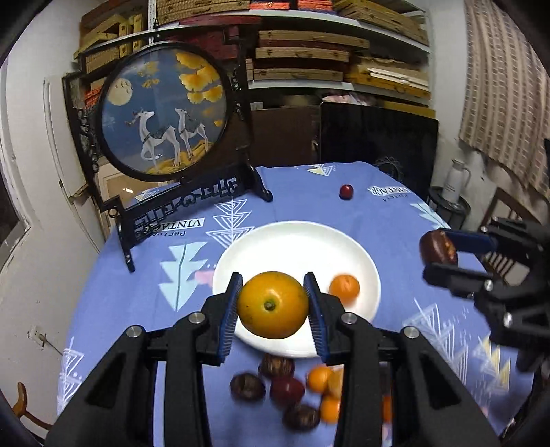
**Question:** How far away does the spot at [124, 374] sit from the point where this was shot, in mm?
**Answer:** 42

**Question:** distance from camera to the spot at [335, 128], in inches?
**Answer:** 42.7

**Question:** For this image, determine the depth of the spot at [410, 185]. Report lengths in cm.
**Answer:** 129.2

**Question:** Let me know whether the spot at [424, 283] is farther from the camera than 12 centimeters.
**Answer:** Yes

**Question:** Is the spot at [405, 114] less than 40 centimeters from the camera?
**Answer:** No

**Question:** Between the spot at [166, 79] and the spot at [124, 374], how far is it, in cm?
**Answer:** 45.7

